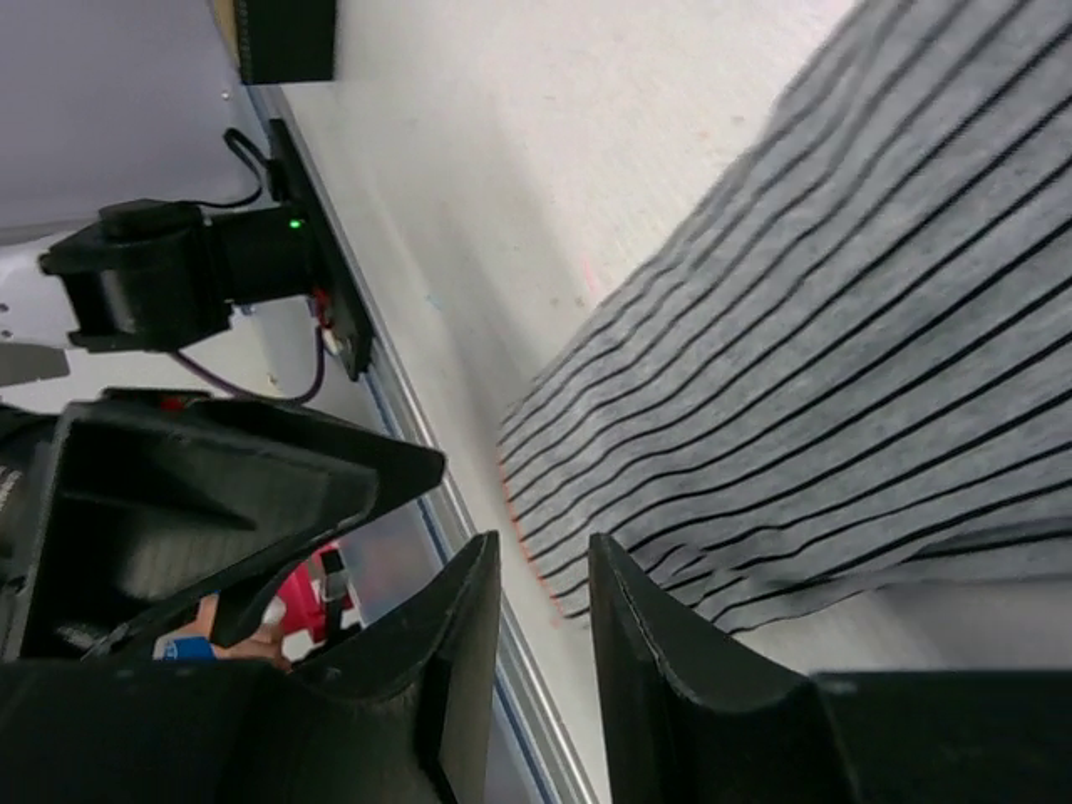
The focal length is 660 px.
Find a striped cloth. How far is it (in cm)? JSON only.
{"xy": [838, 320], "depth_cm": 11.6}
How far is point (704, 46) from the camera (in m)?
0.133
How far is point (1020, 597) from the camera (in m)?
0.110
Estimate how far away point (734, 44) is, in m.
0.126
